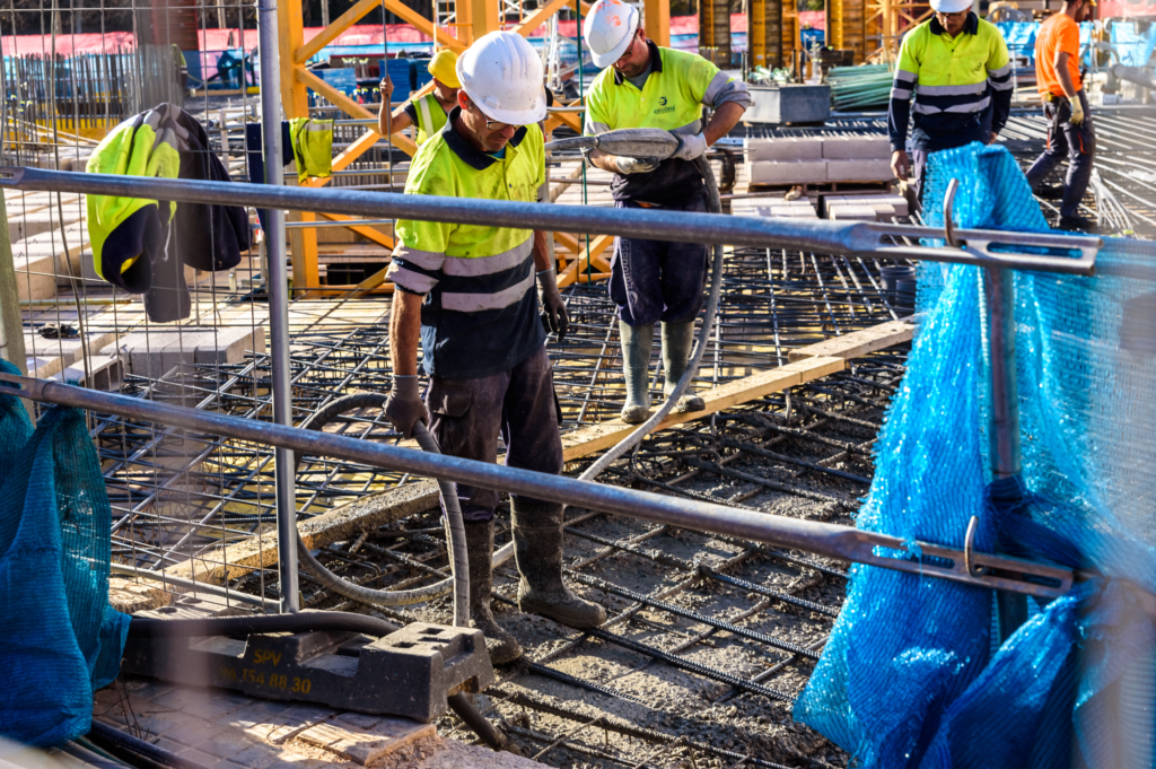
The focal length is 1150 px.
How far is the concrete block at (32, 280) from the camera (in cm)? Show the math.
Opposite edges: (33, 254), (33, 299)
Actual size ≈ 27.9 cm
Size in pixels = 299 − 254 = 45 px
Depth = focal length × actual size / size in pixels = 1150 × 27.9 / 45 = 713.0 cm
